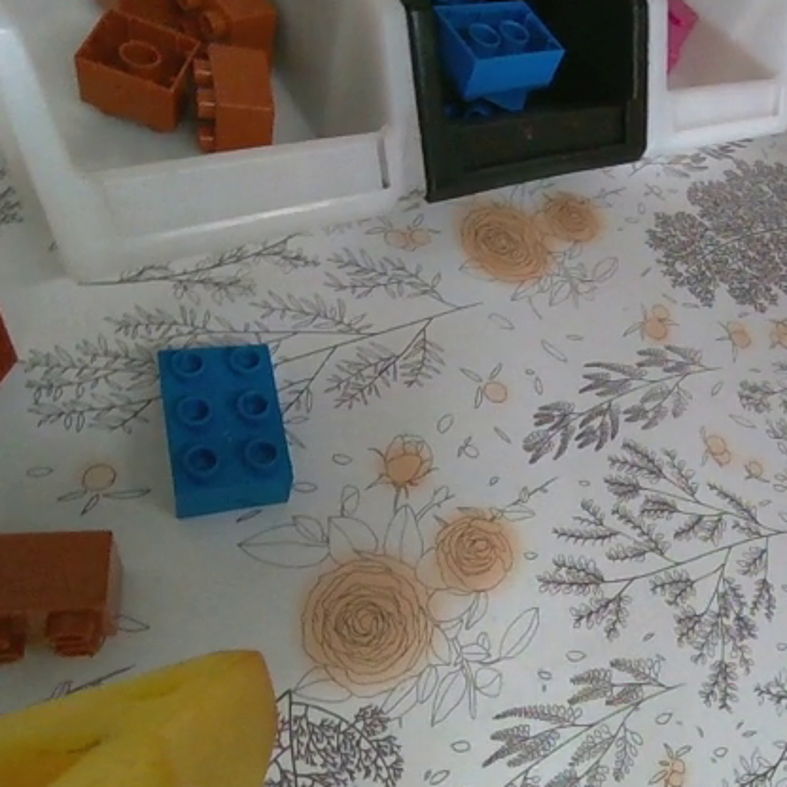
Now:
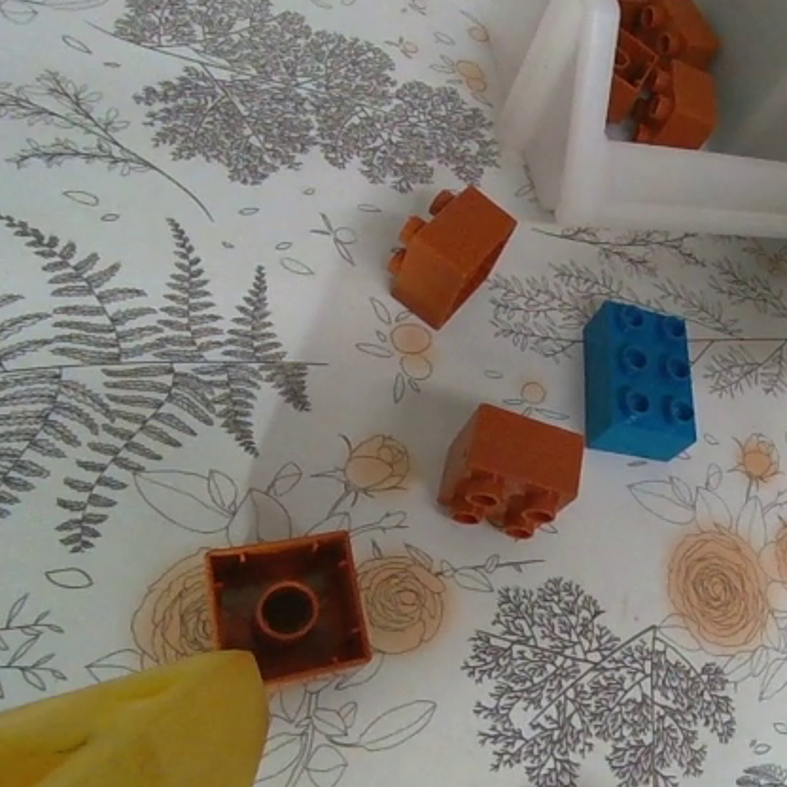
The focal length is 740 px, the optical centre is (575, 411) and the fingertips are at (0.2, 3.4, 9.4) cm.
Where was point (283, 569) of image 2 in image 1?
out of view
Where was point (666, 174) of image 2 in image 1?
[196, 189]
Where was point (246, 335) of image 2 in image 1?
out of view
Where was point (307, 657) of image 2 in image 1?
out of view
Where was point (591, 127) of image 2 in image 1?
[50, 165]
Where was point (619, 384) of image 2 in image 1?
[180, 444]
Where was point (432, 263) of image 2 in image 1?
out of view
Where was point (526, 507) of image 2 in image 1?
[49, 635]
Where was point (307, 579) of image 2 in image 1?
out of view
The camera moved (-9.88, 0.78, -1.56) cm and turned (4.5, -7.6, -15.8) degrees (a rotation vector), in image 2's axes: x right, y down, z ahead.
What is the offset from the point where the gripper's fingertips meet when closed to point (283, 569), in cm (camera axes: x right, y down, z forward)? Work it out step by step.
Same point in image 1: out of view, so can't triangulate
Depth by eye ~ 17.1 cm
Right of the camera = (x - centre x) * depth / focal length = (283 - 575) * 17.1 / 740 = -6.7 cm
Down from the camera = (y - centre y) * depth / focal length = (569 - 411) * 17.1 / 740 = 3.7 cm
From the fingertips = (right, down, depth) - fingertips = (-6.7, 3.7, 17.1) - (0.2, 3.4, 9.4) = (-6.9, 0.3, 7.7) cm
Between the fingers? no
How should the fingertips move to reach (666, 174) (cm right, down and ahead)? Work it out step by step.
Same point in image 1: (196, 189)
Lens distortion: small
With the camera's turn undone = (196, 189) rotated by (-4.5, 7.6, 15.8) degrees = (379, 185)
Shift in x = 379 - 666 = -287 px
Pixels from centre = 379 - 575 = -196 px
Depth = (focal length * move right - pixels from centre * move ahead) / shift = (740 * (-9.88) - (-196) * (-1.56)) / (-287) = (-7311.2 - 305.76) / (-287) = -7616.96 / (-287) = 26.5 cm
Right of the camera = (x - centre x) * depth / focal length = (666 - 575) * 26.5 / 740 = 3.3 cm
Down from the camera = (y - centre y) * depth / focal length = (174 - 411) * 26.5 / 740 = -8.5 cm
From the fingertips = (right, down, depth) - fingertips = (3.3, -8.5, 26.5) - (0.2, 3.4, 9.4) = (3.1, -11.9, 17.1) cm
Between the fingers? no
